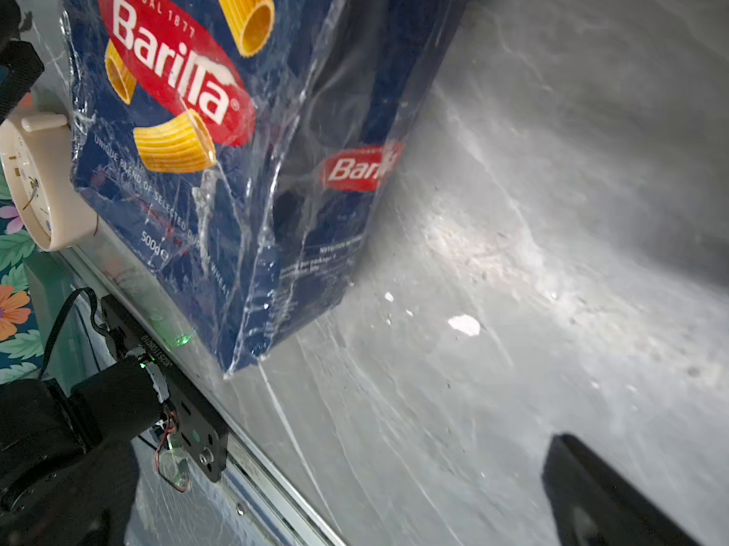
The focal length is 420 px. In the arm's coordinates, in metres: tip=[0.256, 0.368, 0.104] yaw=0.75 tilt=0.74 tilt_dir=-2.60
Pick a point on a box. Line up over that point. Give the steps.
Box: at (206, 84)
Where the gripper would land: (490, 299)
Offset right in the image ~ -0.073 m
Offset up in the image ~ 0.074 m
Image right, in the arm's axes = (cos(yaw), sin(yaw)) = (cos(0.75), sin(0.75)) = (0.732, 0.682)
Image up, in the arm's axes = (-sin(yaw), cos(yaw)) = (-0.682, 0.732)
Move = offset right * image right + offset up * image up = -0.073 * (0.732, 0.682) + 0.074 * (-0.682, 0.732) = (-0.104, 0.004) m
Goal = tip + move = (0.256, 0.368) + (-0.104, 0.004) = (0.152, 0.372) m
Length of the move = sqrt((-0.104)**2 + 0.004**2) = 0.104 m
Lined up to begin with (within 0.02 m)? 0.104 >= 0.02, so no
